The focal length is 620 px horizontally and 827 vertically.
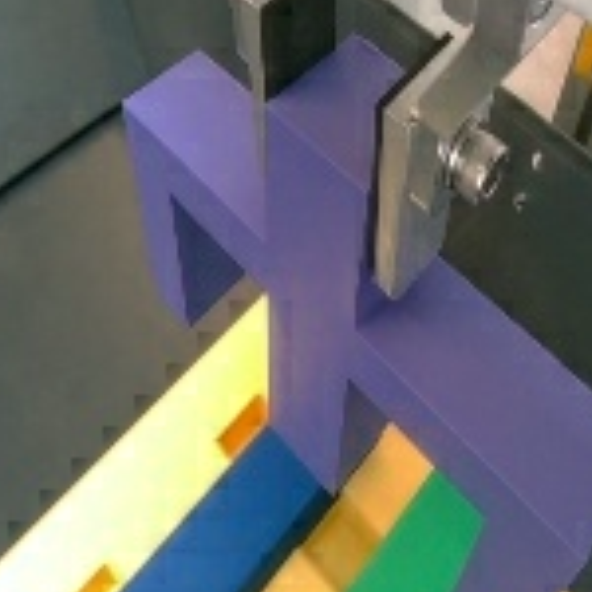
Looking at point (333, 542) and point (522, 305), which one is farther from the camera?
point (522, 305)

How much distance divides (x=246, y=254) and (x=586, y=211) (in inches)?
7.91

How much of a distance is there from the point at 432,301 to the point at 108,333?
0.311m

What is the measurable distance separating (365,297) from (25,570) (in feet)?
0.748

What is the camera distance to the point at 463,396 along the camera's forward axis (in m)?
0.144

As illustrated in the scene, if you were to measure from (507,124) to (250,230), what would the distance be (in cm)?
20.0

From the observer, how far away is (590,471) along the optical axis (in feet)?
0.440

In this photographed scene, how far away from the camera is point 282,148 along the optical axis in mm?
145

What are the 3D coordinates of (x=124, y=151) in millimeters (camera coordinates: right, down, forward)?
(-138, -87, 505)

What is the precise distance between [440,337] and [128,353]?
0.994 feet

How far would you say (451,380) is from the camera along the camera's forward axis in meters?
0.146

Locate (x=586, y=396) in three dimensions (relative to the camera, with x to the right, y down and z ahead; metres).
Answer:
(0.069, 0.018, 0.143)

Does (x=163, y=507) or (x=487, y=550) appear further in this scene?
(x=163, y=507)

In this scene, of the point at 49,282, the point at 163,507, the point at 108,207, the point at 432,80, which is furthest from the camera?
the point at 108,207

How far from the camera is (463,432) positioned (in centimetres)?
13.9

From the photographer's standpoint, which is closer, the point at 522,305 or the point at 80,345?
the point at 522,305

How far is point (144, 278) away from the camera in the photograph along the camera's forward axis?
0.446 meters

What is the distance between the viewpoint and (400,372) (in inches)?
5.80

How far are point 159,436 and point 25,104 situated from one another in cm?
27.0

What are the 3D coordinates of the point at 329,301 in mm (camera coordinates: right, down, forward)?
(9, 1, 157)

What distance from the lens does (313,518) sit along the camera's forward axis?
0.995ft

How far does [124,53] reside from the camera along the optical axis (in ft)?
1.731

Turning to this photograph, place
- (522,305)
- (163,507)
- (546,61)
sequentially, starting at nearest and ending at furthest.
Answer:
(163,507) < (522,305) < (546,61)
